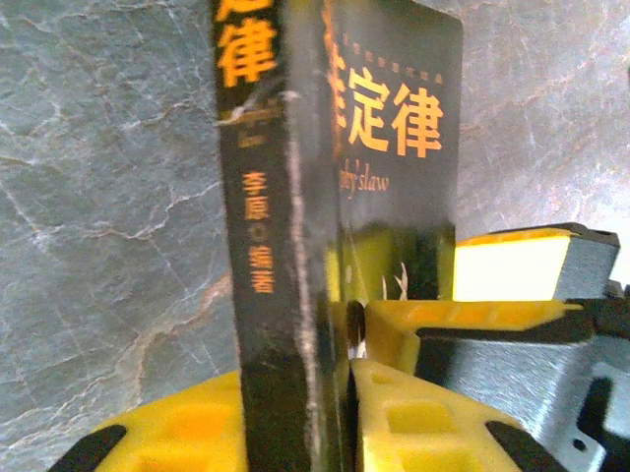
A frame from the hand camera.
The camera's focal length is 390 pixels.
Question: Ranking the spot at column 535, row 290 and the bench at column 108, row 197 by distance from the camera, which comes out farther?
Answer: The spot at column 535, row 290

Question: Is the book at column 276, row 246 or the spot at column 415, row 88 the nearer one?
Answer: The book at column 276, row 246

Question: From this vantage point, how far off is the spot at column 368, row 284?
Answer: ~13.9 centimetres

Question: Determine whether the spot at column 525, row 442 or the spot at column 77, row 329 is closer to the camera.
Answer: The spot at column 525, row 442

